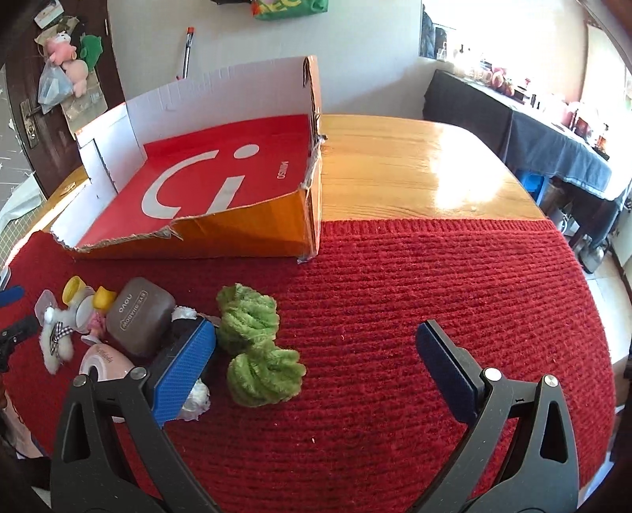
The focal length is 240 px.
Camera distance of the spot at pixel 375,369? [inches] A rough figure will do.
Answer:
I'd estimate 4 in.
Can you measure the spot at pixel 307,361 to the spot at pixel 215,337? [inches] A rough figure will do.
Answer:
Approximately 2 in.
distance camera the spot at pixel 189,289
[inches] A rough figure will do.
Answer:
It's about 6 in away.
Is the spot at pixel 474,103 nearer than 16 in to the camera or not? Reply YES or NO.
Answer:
NO
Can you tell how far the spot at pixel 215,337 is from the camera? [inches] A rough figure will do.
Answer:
Looks like 4 in.
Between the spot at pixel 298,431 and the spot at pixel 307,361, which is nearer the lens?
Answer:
The spot at pixel 298,431 is closer.
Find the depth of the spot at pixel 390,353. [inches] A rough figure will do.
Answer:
5 in from the camera.
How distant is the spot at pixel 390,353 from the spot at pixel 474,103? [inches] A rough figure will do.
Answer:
Just about 37 in.
